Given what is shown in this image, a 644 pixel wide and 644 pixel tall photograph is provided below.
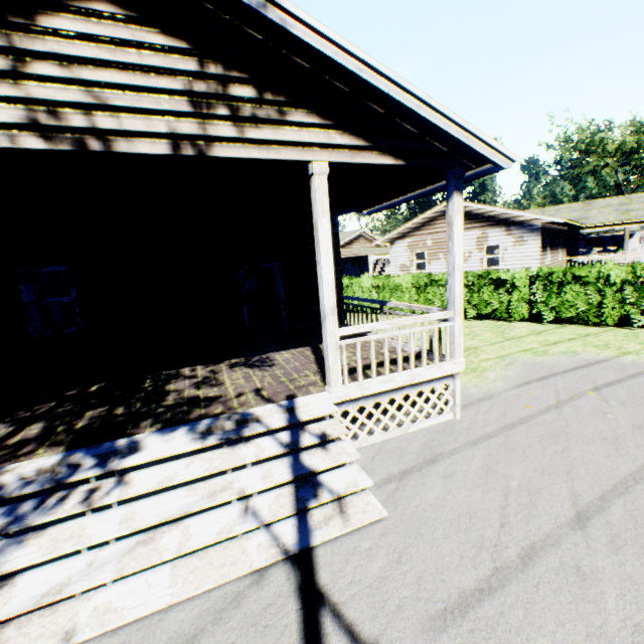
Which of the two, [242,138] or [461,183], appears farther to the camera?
[461,183]

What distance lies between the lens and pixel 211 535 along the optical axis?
11.1ft

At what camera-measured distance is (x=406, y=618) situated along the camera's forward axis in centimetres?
281

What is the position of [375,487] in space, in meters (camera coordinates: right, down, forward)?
(0.75, 2.29, 4.46)

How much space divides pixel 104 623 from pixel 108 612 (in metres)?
0.10

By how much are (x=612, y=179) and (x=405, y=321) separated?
8962 cm

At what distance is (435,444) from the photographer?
537cm

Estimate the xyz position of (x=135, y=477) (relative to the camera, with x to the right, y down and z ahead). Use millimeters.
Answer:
(-2213, 1844, 3818)

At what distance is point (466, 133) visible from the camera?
4730 millimetres

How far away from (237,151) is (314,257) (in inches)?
231

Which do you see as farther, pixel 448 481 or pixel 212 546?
pixel 448 481

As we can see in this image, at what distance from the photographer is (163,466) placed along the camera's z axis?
4.00 m

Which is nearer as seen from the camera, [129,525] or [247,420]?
[129,525]

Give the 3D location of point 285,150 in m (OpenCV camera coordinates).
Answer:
(-0.49, -2.30, 4.31)

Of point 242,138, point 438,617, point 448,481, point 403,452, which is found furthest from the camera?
point 403,452

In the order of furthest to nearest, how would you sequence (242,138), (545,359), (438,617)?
1. (545,359)
2. (242,138)
3. (438,617)

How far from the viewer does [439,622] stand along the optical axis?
2756mm

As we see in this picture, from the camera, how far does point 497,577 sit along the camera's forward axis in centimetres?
310

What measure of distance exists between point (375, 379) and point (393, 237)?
2203 centimetres

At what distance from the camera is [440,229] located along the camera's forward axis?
22.9m

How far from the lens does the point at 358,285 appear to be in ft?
61.9

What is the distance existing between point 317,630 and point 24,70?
19.7 ft

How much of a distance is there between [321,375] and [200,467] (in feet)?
9.18
